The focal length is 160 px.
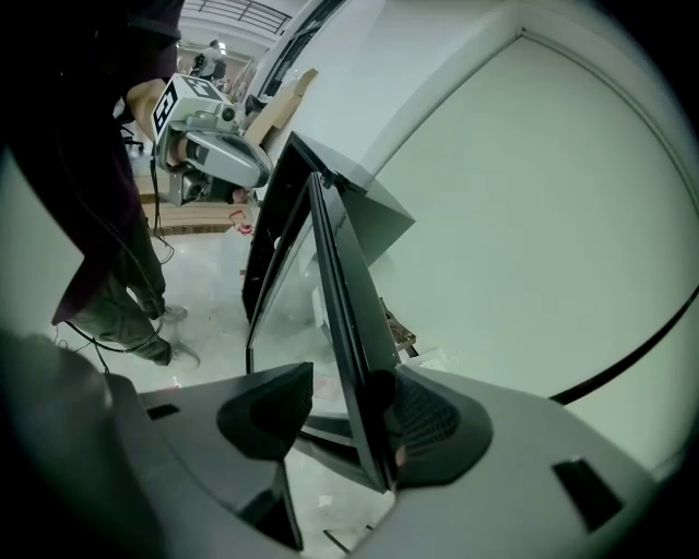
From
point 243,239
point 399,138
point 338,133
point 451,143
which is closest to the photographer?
point 451,143

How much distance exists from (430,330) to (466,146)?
104.5 cm

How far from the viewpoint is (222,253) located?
1.069m

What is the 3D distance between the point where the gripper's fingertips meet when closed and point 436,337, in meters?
1.019

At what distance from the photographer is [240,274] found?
108.0 centimetres

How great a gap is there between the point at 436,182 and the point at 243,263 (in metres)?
1.405

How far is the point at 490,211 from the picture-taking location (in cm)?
61.4

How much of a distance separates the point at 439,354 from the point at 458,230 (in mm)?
686

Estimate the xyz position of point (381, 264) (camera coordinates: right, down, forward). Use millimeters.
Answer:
(193, -121, 1092)

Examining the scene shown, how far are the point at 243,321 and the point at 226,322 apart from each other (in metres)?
0.101

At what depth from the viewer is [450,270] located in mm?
810

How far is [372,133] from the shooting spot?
2.386 feet

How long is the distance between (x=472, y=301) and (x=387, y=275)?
1.760 ft

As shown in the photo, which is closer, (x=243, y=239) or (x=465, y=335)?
(x=465, y=335)

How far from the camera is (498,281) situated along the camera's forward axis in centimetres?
65.7

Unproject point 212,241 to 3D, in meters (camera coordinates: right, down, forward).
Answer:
(-1.113, -0.326, 1.062)

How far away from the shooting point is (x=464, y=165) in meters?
0.631

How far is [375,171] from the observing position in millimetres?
920

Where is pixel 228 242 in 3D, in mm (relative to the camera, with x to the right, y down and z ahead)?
(-1015, -328, 1152)

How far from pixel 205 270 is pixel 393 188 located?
1.356 metres

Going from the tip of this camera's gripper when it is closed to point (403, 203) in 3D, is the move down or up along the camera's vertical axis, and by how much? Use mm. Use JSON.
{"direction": "up", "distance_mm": 521}

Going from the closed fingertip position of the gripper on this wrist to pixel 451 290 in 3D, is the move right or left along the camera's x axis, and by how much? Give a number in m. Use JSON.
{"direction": "right", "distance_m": 0.547}

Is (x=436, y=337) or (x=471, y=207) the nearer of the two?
(x=471, y=207)

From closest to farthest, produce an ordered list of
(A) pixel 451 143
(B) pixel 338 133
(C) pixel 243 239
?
(A) pixel 451 143 < (B) pixel 338 133 < (C) pixel 243 239

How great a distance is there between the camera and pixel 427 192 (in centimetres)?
79.5

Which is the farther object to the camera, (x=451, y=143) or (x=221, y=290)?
(x=221, y=290)

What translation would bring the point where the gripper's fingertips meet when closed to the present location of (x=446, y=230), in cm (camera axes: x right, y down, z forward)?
(49.6, -32.6, 67.5)
